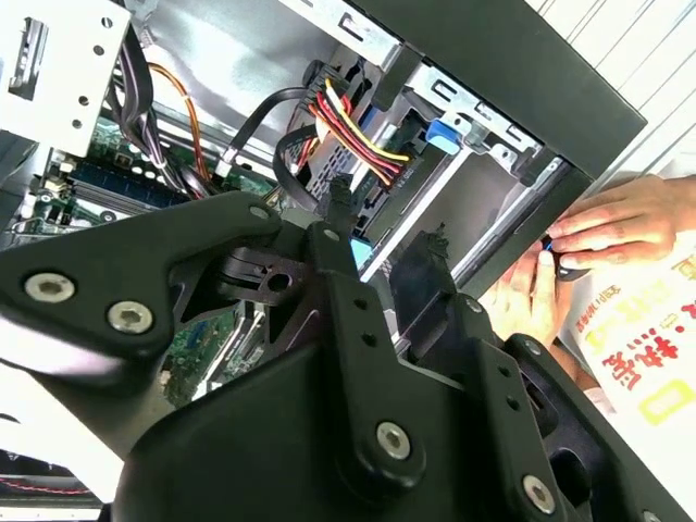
How far is pixel (542,253) from me, looking through this camera in inches?
Close to 17.9 inches.
How far is pixel (117,75) from me, looking through this camera in inches?
Close to 8.1 inches.
How far is pixel (293,134) from me, looking through this camera in inches?
Close to 8.9 inches.
How far is pixel (199,90) from me, looking through this camera in inches?
Close to 12.4 inches.
How far is pixel (494,482) from me, looking through this camera in inches?
Close to 2.7 inches.
How far is pixel (434,331) from me, looking through this camera in inches?
Close to 5.0 inches.
Report the point-to-point distance between pixel (199,90) and pixel (369,198). [inches]
Roughly 6.9 inches in a straight line.
How far into the scene is pixel (369,198), counting from the camera in inches?
About 9.0 inches.
